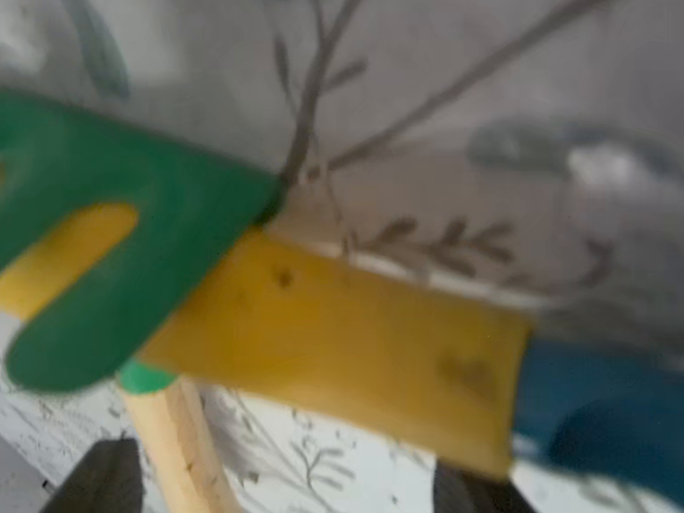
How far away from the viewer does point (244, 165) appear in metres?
0.093

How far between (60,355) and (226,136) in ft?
0.124

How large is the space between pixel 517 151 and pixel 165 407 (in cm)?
10.6

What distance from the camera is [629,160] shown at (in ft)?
0.208

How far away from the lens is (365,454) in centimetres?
14.7

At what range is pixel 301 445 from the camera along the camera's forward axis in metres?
0.164

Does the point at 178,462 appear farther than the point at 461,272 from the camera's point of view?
Yes

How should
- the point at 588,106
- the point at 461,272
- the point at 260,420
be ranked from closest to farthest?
1. the point at 588,106
2. the point at 461,272
3. the point at 260,420

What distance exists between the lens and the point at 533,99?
63 millimetres

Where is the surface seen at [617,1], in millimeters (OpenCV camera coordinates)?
(24, -21, 52)

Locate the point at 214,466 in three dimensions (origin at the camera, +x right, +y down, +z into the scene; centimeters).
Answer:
(-3.5, 5.1, 17.0)

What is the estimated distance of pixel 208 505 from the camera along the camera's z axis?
0.175 meters

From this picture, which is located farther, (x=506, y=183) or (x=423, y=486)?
(x=423, y=486)

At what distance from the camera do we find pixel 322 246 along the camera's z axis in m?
0.099

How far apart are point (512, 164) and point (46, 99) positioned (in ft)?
0.285

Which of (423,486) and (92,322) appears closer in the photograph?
(92,322)

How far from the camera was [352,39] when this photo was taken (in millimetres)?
68

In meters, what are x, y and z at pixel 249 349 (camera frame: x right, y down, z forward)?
(-0.013, 0.011, 0.081)

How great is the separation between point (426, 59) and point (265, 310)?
0.036 metres

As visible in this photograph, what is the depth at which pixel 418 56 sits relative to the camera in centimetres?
6.5

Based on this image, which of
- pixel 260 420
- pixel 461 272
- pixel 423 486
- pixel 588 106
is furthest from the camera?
pixel 260 420

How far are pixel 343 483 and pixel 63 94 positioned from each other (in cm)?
11.4
